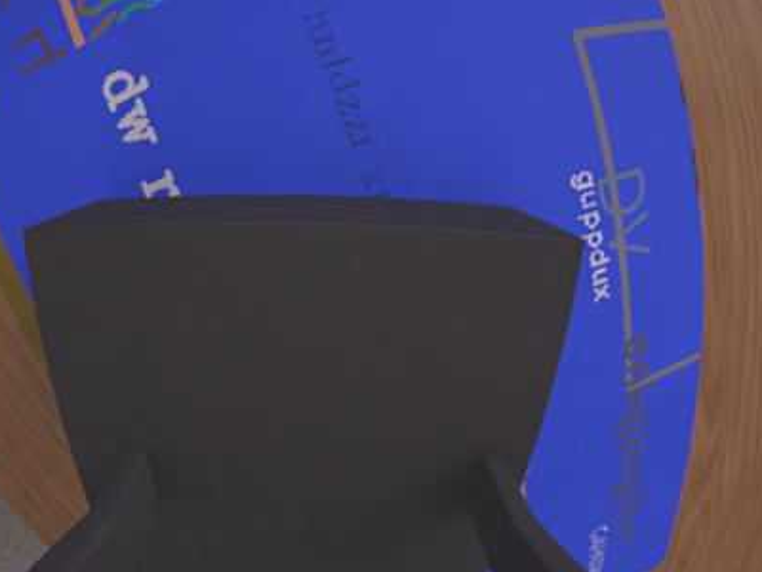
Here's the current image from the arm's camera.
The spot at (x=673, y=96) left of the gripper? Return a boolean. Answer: false
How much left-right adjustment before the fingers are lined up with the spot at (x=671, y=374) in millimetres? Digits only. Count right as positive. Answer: 169
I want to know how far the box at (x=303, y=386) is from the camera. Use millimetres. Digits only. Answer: 119
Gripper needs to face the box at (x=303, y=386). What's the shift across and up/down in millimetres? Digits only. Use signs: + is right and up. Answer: (-2, 34)
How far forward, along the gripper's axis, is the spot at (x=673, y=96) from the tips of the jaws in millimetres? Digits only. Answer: 52
